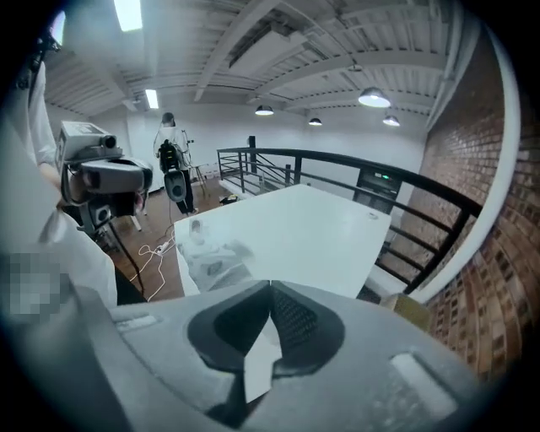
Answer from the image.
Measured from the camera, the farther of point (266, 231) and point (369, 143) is point (369, 143).
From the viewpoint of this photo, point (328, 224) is 17.9 inches away.
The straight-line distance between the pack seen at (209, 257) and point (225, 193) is 118.2 inches.
